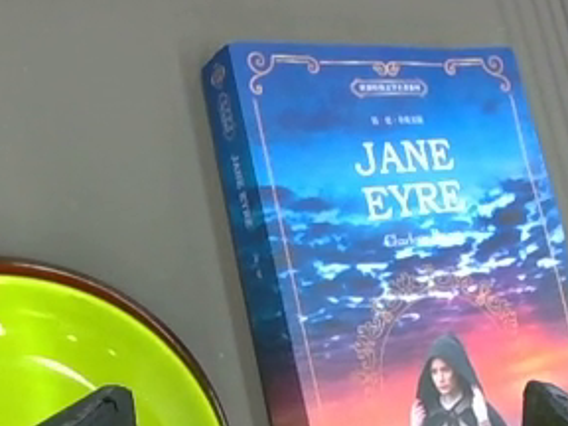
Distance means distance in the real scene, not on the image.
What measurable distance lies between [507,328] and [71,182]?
190 millimetres

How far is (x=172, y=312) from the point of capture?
293 millimetres

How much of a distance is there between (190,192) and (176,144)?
0.065 ft

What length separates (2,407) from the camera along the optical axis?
0.253m

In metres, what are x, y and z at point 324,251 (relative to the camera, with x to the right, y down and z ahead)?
(0.016, 0.015, 0.301)

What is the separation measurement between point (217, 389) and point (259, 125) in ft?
0.337

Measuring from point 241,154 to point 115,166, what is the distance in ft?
0.158

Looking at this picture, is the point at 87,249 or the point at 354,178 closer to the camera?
the point at 87,249

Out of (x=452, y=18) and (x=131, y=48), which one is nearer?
(x=131, y=48)

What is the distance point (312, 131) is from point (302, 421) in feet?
0.376

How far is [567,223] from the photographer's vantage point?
399 mm

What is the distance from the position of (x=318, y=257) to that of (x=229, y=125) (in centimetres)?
6.3

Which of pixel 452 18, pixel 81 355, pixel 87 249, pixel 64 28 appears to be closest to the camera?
pixel 81 355

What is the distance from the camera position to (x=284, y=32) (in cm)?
35.3

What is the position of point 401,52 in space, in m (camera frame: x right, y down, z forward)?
(0.052, -0.070, 0.346)

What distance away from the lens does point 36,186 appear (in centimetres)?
28.4

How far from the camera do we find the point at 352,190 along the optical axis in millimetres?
314

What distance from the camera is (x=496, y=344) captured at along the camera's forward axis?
32.5 cm

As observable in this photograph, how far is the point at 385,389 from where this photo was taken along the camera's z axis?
29.5 cm

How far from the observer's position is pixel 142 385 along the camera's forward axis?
0.264m

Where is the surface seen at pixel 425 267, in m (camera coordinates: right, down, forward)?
(0.059, 0.023, 0.319)

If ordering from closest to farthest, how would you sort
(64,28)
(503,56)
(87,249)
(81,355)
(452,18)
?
(81,355)
(87,249)
(64,28)
(503,56)
(452,18)

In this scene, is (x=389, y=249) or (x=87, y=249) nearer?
(x=87, y=249)
